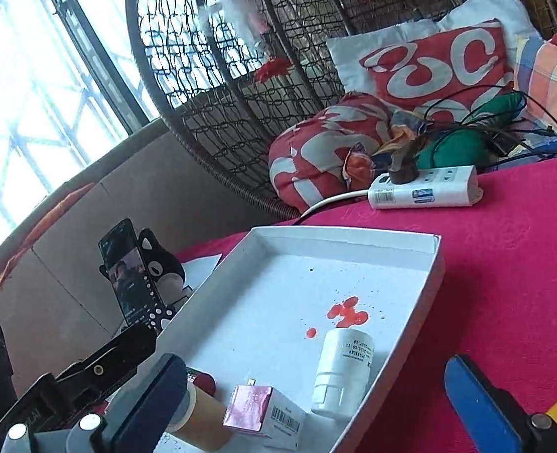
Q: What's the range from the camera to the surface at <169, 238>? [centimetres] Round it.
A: The surface at <169, 238> sits about 66 cm away.
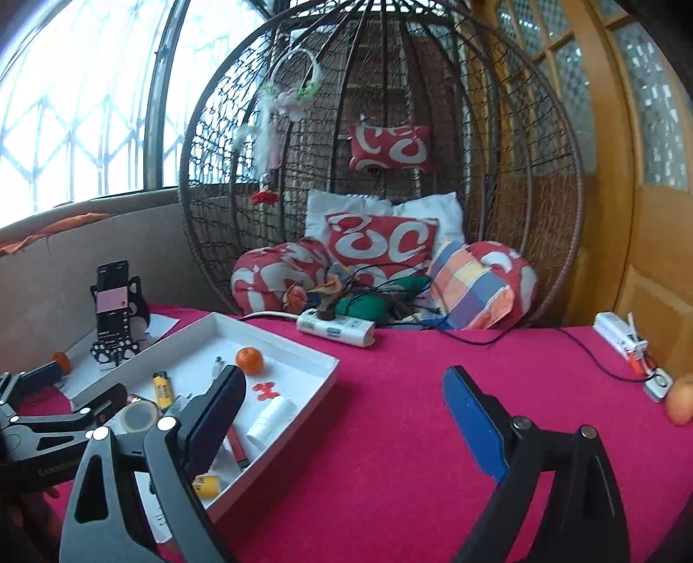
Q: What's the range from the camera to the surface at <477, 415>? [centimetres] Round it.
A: The surface at <477, 415> sits about 8 cm away.
